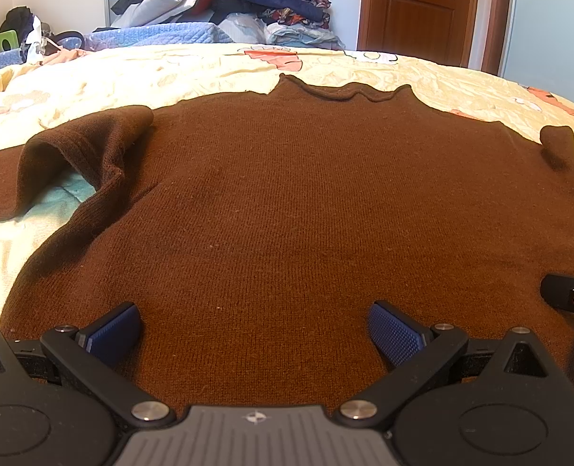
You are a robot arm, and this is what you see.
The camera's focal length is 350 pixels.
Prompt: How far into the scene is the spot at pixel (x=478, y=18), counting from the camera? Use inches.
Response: 78.6 inches from the camera.

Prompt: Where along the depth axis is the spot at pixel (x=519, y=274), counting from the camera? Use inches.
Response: 6.9 inches.

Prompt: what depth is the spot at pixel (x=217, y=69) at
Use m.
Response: Somewhere near 0.441 metres.

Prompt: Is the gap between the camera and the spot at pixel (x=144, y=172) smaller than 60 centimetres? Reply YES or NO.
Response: YES

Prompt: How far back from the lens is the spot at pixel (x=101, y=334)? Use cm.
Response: 10.2 centimetres or so.

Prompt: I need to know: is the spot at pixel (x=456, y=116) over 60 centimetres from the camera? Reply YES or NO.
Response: NO

